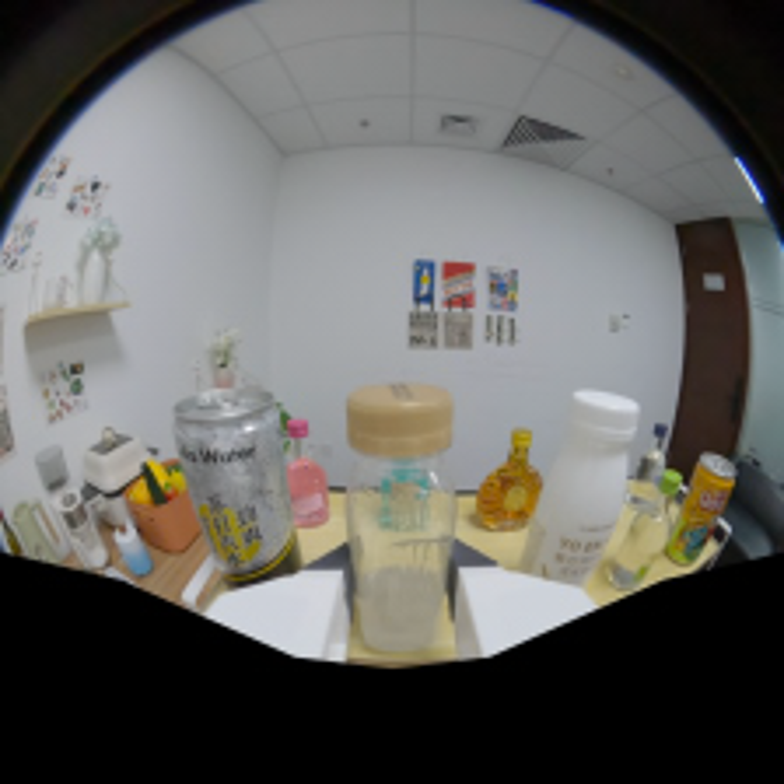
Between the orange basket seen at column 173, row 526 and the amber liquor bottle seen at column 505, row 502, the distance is 68.3 cm.
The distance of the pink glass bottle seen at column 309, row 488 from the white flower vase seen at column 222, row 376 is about 122.6 cm.
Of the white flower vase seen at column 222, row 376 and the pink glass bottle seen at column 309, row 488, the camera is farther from the white flower vase.
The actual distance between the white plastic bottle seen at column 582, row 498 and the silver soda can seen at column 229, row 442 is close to 16.2 cm.
